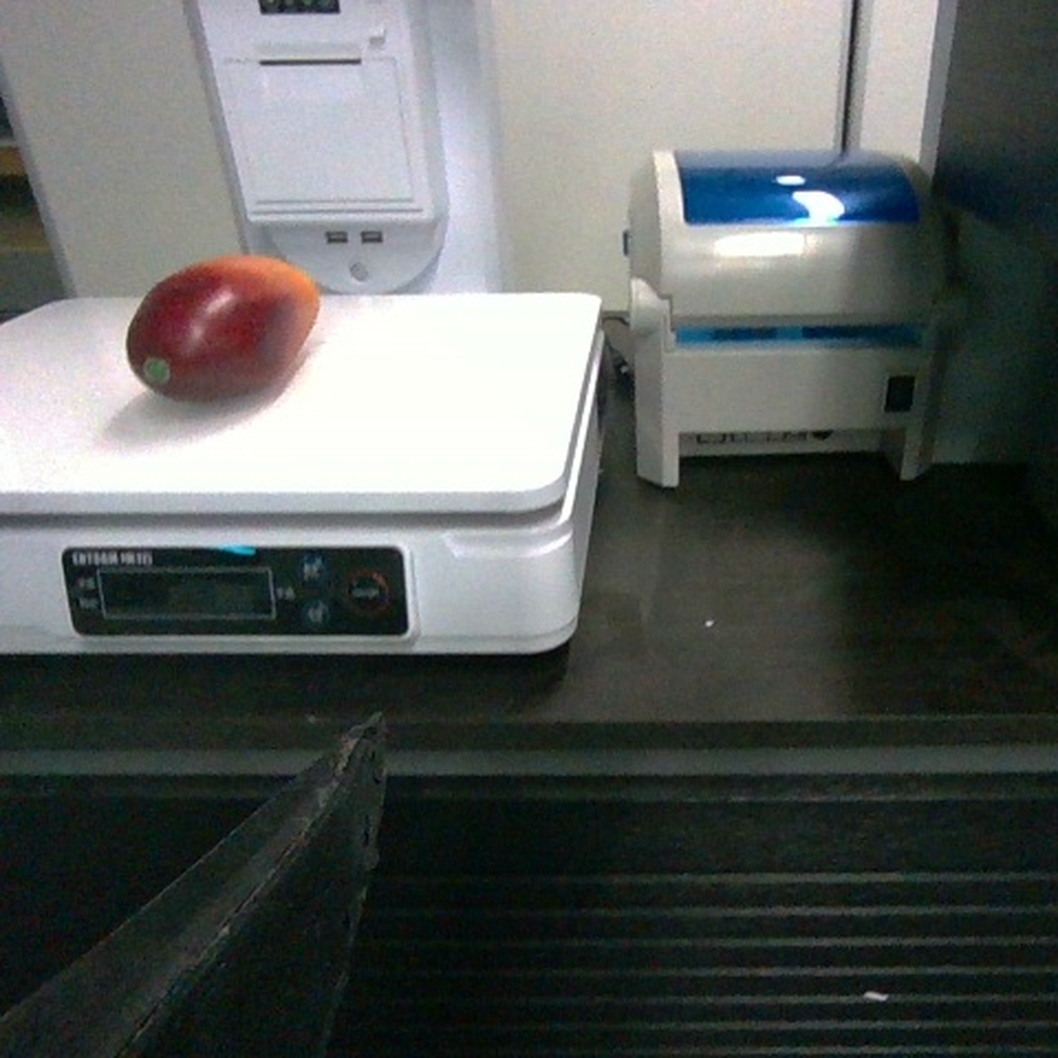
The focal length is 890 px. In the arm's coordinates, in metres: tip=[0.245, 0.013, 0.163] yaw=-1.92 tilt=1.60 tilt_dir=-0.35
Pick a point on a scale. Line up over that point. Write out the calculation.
Scale: at (150, 541)
Spot straight below the gripper: below the image
Gap right in the image ≈ -0.199 m
Gap up in the image ≈ 0.211 m
Image right, in the arm's axes = (cos(yaw), sin(yaw)) = (cos(-1.92), sin(-1.92)) = (-0.342, -0.940)
Image up, in the arm's axes = (-sin(yaw), cos(yaw)) = (0.940, -0.342)
Move = gap right · image right + gap up · image up = -0.199 · (-0.342, -0.940) + 0.211 · (0.940, -0.342) = (0.266, 0.115) m
Goal = tip + move = (0.245, 0.013) + (0.266, 0.115) = (0.511, 0.128) m
Distance to move = √(0.266² + 0.115²) = 0.290 m
Lined up before moving (within 0.02 m)? 0.290 ≥ 0.02, so no
